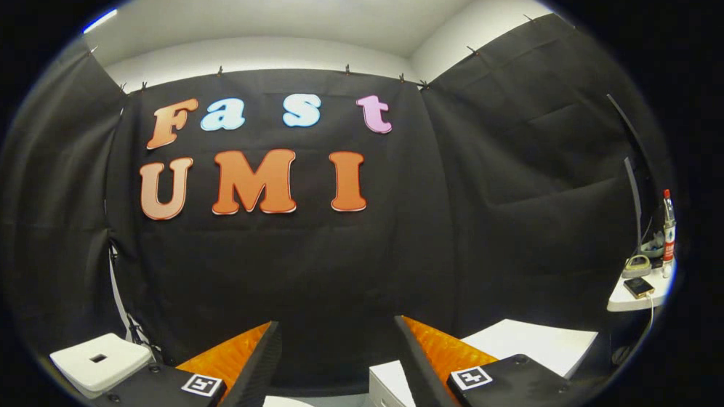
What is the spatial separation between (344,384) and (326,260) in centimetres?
84.2

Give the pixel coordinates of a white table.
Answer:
(637, 298)

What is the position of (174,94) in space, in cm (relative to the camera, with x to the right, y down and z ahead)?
(-112.2, -84.1, 98.6)

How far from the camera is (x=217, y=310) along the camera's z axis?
0.865m

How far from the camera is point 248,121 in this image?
1.065 meters

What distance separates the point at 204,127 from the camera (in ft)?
3.254

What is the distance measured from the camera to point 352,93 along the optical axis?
1.311m

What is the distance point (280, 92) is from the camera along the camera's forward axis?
117.2cm

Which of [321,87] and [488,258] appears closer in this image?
[488,258]

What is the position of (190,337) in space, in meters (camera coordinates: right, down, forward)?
(-0.899, 0.798, 0.816)

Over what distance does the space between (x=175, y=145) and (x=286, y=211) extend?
0.747 metres

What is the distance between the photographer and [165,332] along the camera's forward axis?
0.801 meters

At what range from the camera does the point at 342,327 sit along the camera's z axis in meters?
0.988

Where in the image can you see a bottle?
(669, 229)

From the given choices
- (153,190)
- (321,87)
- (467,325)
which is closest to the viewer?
(153,190)

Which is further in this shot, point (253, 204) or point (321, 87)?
point (321, 87)

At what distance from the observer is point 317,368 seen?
921mm

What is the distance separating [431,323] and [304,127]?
1.342 metres

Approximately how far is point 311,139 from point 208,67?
1.131 m
